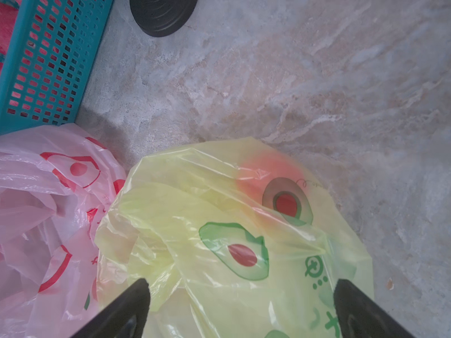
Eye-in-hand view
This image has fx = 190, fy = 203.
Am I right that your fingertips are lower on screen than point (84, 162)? yes
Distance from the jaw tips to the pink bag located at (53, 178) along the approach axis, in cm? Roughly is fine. 18
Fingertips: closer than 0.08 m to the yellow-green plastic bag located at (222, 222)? yes
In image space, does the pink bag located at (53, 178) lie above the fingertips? yes
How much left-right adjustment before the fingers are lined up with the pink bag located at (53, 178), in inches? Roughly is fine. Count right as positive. -11
